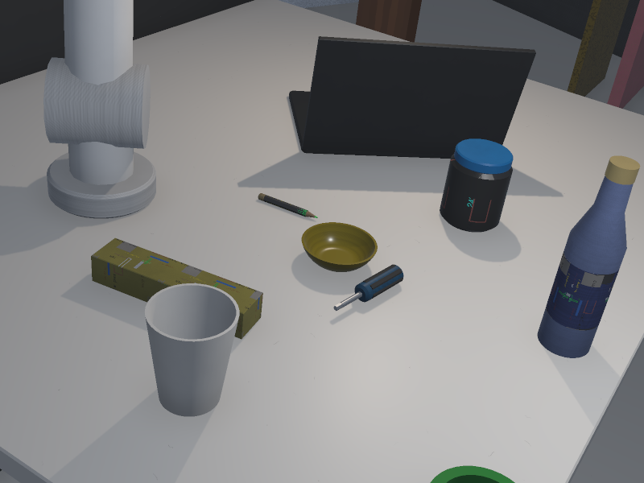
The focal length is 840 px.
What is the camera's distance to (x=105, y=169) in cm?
106.5

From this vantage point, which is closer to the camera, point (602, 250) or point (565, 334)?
point (602, 250)

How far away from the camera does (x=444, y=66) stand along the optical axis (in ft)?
3.930

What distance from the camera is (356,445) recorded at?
796 millimetres

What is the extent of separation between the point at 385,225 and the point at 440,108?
230 mm

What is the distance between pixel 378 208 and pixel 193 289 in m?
0.428

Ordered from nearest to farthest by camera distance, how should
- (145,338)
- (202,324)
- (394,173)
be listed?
(202,324)
(145,338)
(394,173)

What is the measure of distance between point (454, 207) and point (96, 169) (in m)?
0.470

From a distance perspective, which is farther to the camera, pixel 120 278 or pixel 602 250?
pixel 120 278

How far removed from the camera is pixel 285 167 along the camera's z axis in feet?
4.073

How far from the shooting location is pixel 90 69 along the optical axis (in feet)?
3.280

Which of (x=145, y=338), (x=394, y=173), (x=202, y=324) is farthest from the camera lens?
(x=394, y=173)

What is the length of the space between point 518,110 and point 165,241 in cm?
76.1

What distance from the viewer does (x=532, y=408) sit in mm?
866

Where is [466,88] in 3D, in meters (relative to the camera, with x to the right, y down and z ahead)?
(0.211, -0.223, 1.231)

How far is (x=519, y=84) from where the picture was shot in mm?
1234

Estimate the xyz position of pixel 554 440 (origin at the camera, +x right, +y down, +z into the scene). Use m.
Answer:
(0.229, 0.196, 0.831)

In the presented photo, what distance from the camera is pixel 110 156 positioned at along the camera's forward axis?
1.057 m

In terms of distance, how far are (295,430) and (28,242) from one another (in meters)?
0.427

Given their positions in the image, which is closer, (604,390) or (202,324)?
(202,324)

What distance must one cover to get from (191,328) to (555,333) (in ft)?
1.319

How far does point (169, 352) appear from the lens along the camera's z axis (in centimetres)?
75.0

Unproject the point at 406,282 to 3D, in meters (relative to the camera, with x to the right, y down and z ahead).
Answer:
(0.103, 0.050, 1.030)
